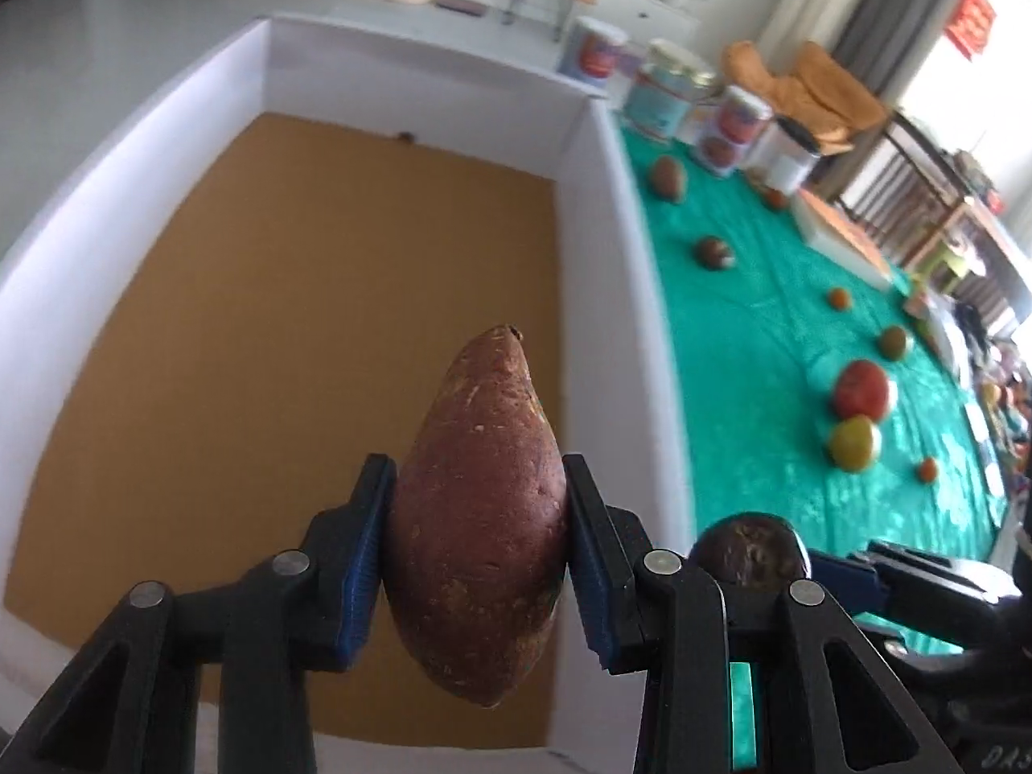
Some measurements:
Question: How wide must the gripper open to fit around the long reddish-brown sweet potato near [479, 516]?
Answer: roughly 37 millimetres

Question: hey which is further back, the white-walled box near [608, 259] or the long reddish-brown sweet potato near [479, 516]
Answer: I'd go with the white-walled box.

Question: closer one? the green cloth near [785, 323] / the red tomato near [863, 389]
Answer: The red tomato, it seems.

